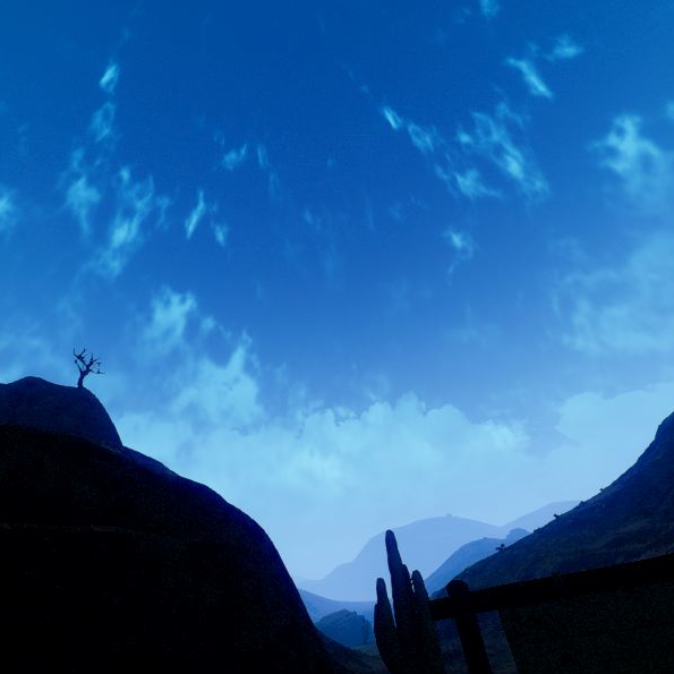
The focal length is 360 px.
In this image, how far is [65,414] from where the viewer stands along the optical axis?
2620cm

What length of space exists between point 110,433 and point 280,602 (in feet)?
88.0

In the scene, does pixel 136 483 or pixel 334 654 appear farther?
pixel 334 654

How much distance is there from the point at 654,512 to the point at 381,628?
89.7ft

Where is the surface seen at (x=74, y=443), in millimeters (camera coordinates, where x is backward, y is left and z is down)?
(-9052, 6466, 2634)

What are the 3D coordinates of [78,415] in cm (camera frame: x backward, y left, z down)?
(-2696, 1894, 577)

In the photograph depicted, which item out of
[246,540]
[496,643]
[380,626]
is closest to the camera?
[246,540]

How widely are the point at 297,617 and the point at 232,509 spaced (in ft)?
9.55

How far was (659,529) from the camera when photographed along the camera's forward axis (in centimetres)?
2098

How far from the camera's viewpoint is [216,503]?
364 inches

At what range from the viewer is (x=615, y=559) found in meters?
21.6

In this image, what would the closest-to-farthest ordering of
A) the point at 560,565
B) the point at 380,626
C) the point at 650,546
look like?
1. the point at 380,626
2. the point at 650,546
3. the point at 560,565

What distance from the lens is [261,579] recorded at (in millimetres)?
7568

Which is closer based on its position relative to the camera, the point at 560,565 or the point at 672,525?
the point at 672,525

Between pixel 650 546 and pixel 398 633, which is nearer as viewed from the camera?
pixel 398 633

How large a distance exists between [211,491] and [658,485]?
36.0m

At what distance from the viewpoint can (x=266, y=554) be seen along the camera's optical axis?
833cm

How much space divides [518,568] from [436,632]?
28.6 m

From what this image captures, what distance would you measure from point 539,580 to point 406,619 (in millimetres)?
8474

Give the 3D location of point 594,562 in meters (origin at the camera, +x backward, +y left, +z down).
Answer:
(-22.66, -16.21, 14.24)

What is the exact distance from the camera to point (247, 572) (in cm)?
741

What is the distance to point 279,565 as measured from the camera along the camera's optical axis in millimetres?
8393

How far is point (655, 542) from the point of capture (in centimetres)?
2019
